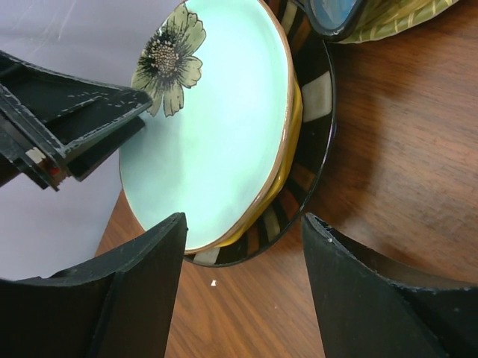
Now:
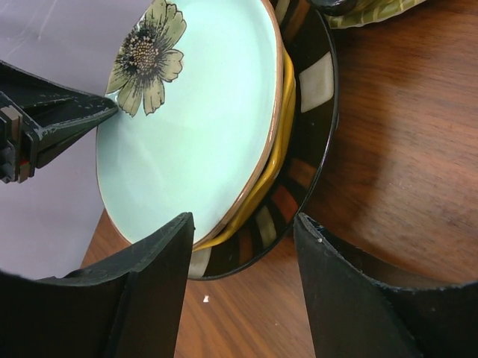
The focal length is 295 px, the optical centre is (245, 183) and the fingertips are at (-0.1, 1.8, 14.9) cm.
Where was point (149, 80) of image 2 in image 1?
[169, 84]
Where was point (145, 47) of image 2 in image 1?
[166, 51]
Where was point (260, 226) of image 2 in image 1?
[266, 222]
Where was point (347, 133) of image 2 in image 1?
[344, 140]
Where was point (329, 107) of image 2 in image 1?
[327, 123]
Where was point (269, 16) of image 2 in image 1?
[279, 36]
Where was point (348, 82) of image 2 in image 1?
[347, 92]
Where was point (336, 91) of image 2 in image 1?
[334, 106]
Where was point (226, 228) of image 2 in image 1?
[241, 227]
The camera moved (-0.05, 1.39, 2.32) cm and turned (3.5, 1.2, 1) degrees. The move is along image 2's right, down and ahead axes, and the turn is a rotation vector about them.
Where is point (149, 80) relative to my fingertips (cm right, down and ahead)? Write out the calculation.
Match in image 1: (169, 84)
Lens distortion: small
With the camera's turn undone = (169, 84) rotated by (-3.5, -1.2, -1) degrees = (162, 105)
Parallax in y = 105 − 80 = 25 px
Pixels from centre = 105 − 183 = -78 px
Depth = (focal length × move down − pixels from centre × move ahead) / parallax = (295 × 1.39 − (-78) × 2.32) / 25 = (410.05 − (-180.96)) / 25 = 591.01 / 25 = 23.6 cm
Right of the camera = (x − centre x) × depth / focal length = (149 − 245) × 23.6 / 295 = -7.7 cm
Down from the camera = (y − centre y) × depth / focal length = (80 − 183) × 23.6 / 295 = -8.2 cm
From the fingertips = (right, down, depth) − fingertips = (-7.7, -8.2, 23.6) − (-0.1, 1.8, 14.9) = (-7.6, -10.0, 8.7) cm
If I closed now, would that point be between the fingertips? no
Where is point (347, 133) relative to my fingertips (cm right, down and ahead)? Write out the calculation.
Match in image 1: (344, 140)
Lens distortion: small
With the camera's turn undone = (344, 140) rotated by (-3.5, -1.2, -1) degrees = (336, 157)
Parallax in y = 157 − 133 = 24 px
Pixels from centre = 157 − 183 = -26 px
Depth = (focal length × move down − pixels from centre × move ahead) / parallax = (295 × 1.39 − (-26) × 2.32) / 24 = (410.05 − (-60.32)) / 24 = 470.37 / 24 = 19.6 cm
Right of the camera = (x − centre x) × depth / focal length = (347 − 245) × 19.6 / 295 = 6.8 cm
Down from the camera = (y − centre y) × depth / focal length = (133 − 183) × 19.6 / 295 = -3.3 cm
From the fingertips = (right, down, depth) − fingertips = (6.8, -3.3, 19.6) − (-0.1, 1.8, 14.9) = (6.9, -5.1, 4.7) cm
If I closed now, would that point be between the fingertips? no
